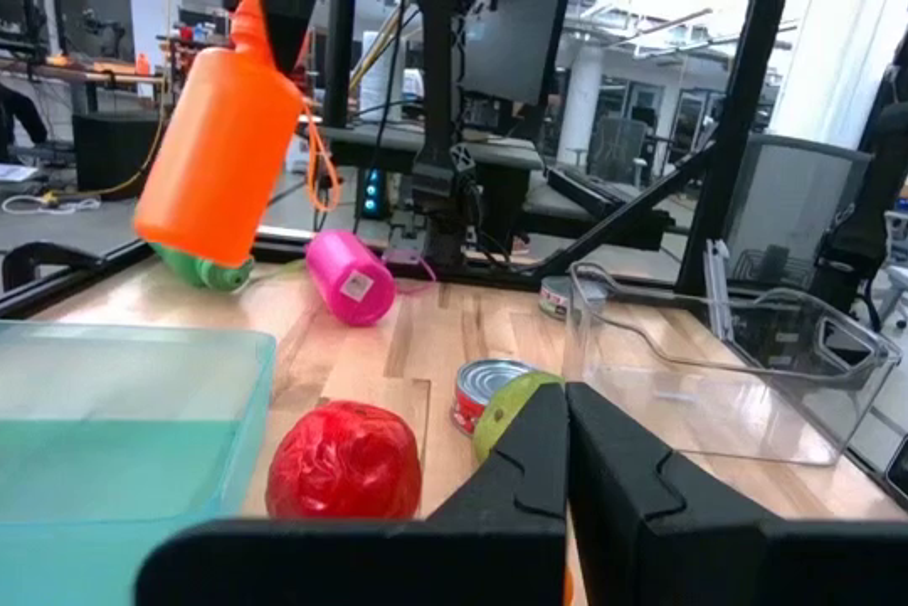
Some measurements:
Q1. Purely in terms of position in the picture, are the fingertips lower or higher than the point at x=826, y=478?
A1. Higher

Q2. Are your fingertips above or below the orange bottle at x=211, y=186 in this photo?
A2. Below

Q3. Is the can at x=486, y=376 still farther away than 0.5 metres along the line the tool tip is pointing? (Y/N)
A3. N

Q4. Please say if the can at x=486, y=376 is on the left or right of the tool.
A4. Left

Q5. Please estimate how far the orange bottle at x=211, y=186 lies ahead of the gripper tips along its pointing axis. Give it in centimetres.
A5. 26.3 centimetres

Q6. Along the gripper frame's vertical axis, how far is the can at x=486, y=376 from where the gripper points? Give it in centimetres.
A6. 14.7 centimetres down

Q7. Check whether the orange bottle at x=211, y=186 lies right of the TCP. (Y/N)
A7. N

